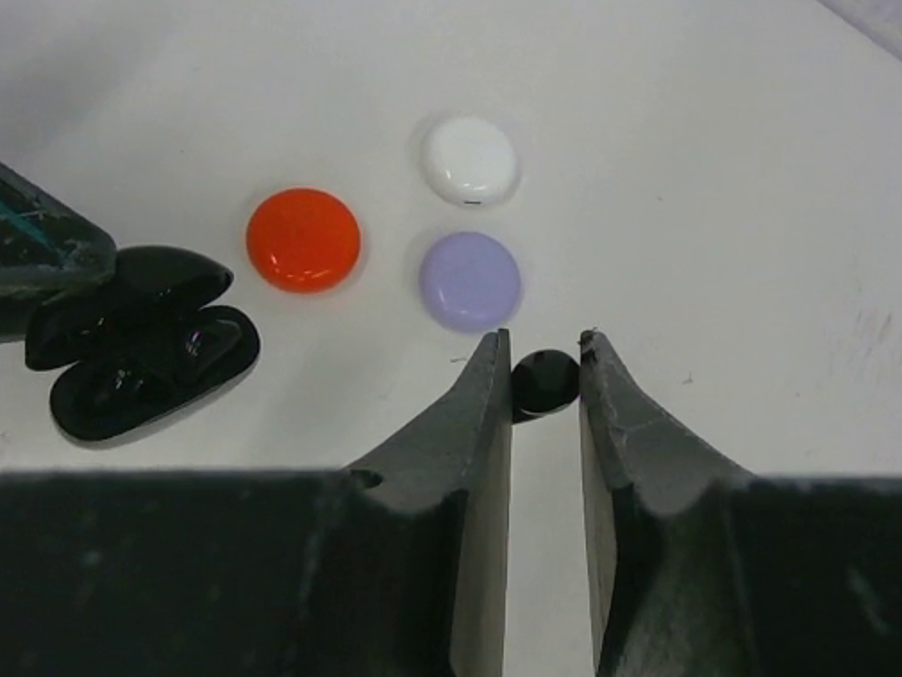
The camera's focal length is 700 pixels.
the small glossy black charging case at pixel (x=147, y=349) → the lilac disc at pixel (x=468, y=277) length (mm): 173
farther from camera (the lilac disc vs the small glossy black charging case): lilac disc
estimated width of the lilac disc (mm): 47
